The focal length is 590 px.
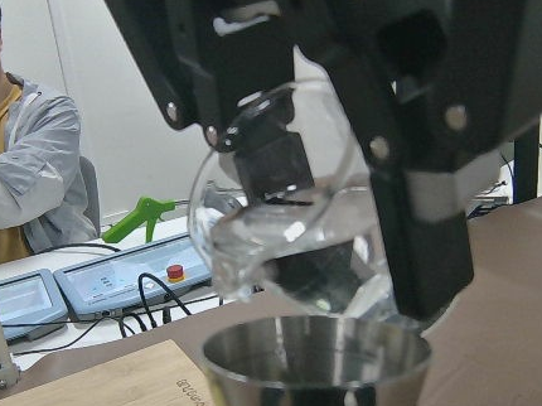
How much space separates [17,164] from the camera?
4.022ft

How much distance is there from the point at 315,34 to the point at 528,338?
22.96 inches

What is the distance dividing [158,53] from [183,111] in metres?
0.018

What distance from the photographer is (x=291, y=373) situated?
138 millimetres

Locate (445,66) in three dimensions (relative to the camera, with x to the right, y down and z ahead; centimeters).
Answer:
(3.1, -2.4, 10.6)

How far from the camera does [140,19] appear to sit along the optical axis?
17.2cm

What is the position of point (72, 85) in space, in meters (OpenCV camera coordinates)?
(-0.826, -0.489, 2.471)

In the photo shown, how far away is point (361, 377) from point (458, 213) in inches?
1.80

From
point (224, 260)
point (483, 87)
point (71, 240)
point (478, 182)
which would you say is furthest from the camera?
point (71, 240)

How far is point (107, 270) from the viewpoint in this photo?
109.5 cm

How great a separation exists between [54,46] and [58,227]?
1283 mm

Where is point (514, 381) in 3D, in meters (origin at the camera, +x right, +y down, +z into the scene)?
(0.229, 0.168, 0.543)

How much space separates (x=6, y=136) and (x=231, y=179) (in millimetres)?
1345

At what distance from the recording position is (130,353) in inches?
25.45

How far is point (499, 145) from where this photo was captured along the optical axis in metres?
0.108

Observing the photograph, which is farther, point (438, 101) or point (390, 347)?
point (390, 347)

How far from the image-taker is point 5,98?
54.54 inches

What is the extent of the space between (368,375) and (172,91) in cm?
9.8

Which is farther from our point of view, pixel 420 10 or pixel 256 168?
pixel 256 168

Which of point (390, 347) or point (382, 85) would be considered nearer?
point (382, 85)

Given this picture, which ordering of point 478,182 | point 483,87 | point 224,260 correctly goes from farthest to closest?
point 224,260 → point 478,182 → point 483,87

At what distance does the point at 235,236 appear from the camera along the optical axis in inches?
5.94

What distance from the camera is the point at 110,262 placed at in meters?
1.135
